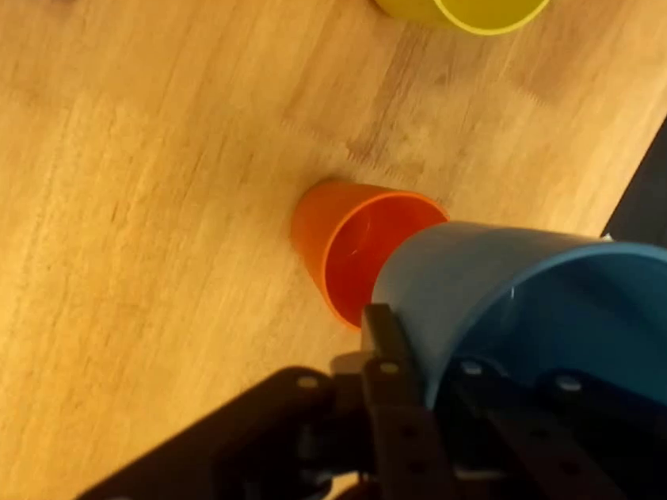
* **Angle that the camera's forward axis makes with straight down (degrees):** 28
